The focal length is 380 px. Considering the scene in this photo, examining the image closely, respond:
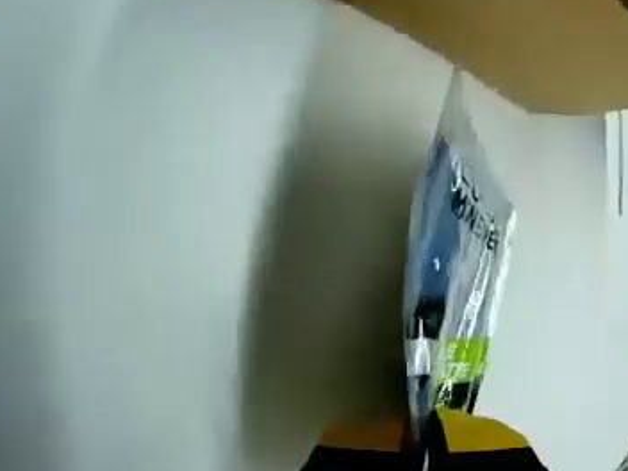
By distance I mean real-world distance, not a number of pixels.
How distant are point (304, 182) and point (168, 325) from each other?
0.054m

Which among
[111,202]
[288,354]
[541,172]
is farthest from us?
[541,172]

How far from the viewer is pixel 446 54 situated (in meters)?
0.131

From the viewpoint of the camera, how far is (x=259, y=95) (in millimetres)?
99

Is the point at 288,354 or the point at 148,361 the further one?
the point at 288,354

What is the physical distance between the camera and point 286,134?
104mm

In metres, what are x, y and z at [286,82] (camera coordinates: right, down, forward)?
(-0.010, -0.043, 0.102)

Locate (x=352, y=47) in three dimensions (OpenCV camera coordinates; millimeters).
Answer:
(10, -61, 112)

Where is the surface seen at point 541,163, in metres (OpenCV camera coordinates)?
(0.122, -0.041, 0.176)

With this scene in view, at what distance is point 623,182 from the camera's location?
0.267 m

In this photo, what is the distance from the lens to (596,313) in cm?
24.1

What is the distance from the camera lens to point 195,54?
88mm

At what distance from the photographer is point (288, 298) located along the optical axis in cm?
10.6

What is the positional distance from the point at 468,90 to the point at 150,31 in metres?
0.125

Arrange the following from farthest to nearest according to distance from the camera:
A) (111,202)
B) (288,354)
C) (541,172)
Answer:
(541,172), (288,354), (111,202)

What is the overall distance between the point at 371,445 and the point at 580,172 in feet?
0.751

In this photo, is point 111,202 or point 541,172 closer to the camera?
point 111,202

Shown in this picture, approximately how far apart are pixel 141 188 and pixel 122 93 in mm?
24

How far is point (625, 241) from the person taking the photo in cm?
27.7

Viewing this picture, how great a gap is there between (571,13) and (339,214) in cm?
9.9

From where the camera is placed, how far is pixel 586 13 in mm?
78

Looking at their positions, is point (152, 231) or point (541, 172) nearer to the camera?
point (152, 231)

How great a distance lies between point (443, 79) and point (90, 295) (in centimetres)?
14.0
